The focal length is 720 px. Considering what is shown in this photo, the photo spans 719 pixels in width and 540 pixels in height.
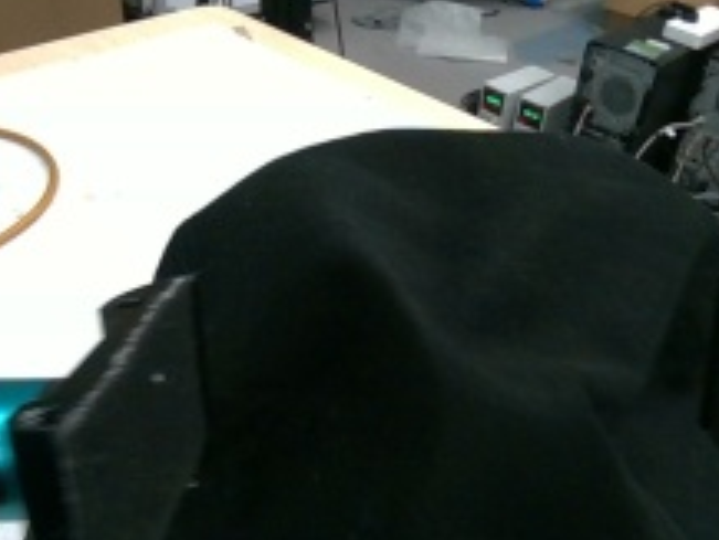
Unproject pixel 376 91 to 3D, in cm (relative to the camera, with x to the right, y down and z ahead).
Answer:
(1.3, -13.9, 56.2)

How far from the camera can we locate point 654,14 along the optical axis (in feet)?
5.417

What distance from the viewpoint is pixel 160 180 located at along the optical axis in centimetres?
44.0

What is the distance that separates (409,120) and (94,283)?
0.260 meters

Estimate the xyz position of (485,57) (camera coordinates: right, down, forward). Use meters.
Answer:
(0.414, -0.694, 2.356)

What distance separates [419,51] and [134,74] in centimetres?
194.0

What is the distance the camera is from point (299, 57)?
609 mm

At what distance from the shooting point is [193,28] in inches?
27.14

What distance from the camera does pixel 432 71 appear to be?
225.8 cm

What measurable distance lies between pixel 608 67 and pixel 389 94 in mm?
1110

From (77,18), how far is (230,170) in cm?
163.8

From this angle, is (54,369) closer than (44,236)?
Yes

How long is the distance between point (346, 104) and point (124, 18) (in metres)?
1.612

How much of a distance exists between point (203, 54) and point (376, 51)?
1843mm

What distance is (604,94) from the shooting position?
1535 millimetres

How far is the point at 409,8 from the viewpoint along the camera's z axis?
2688mm

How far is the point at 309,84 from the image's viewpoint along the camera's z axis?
562 mm

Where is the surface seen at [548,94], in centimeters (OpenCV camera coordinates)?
(46.7, -43.3, 176.7)

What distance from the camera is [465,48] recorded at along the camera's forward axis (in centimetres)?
241.0
